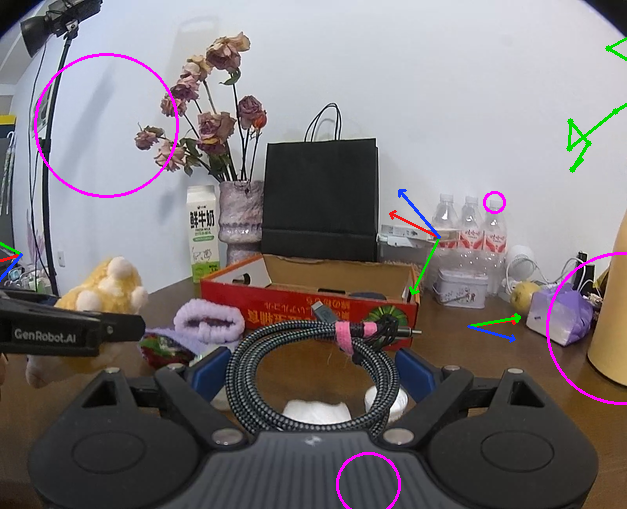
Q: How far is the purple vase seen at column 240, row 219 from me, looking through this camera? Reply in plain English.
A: The depth of the purple vase seen at column 240, row 219 is 64.6 centimeters.
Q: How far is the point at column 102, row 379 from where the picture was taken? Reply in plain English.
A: Seen from the camera, the point at column 102, row 379 lies at a depth of 7.0 centimeters.
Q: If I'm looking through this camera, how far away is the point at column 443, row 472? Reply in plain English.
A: In camera coordinates, the point at column 443, row 472 has a depth of 4.2 centimeters.
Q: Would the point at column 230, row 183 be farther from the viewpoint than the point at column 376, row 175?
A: Yes
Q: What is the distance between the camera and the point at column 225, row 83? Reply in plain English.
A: The distance from the camera to the point at column 225, row 83 is 44.0 centimeters.
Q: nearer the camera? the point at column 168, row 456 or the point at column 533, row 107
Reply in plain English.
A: Between the point at column 533, row 107 and the point at column 168, row 456, the nearer to the camera turns out to be the point at column 168, row 456.
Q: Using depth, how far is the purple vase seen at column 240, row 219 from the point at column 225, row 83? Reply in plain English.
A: The straight-line distance between the purple vase seen at column 240, row 219 and the point at column 225, row 83 is 31.1 centimeters.
